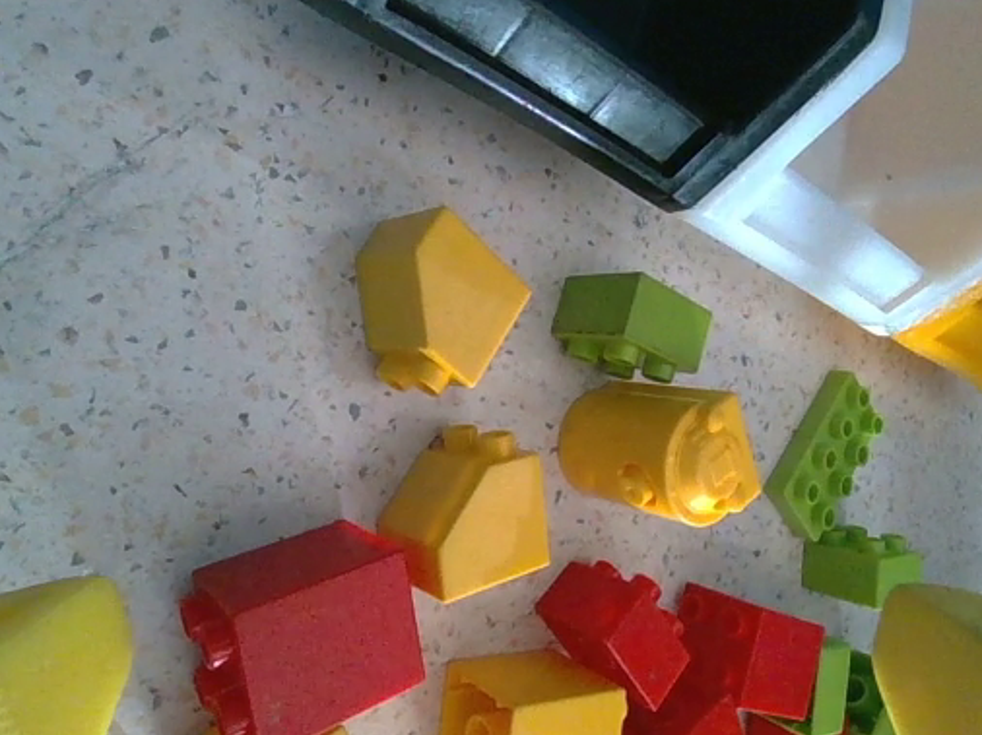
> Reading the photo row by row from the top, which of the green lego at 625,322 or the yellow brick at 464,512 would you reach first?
The green lego.
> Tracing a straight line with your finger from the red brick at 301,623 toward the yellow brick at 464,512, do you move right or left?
Right.
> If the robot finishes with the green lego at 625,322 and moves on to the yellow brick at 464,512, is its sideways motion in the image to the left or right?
Left.
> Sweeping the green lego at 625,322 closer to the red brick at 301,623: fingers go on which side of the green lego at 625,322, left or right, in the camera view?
Right.
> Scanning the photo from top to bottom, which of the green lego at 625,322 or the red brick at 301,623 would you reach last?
The red brick.
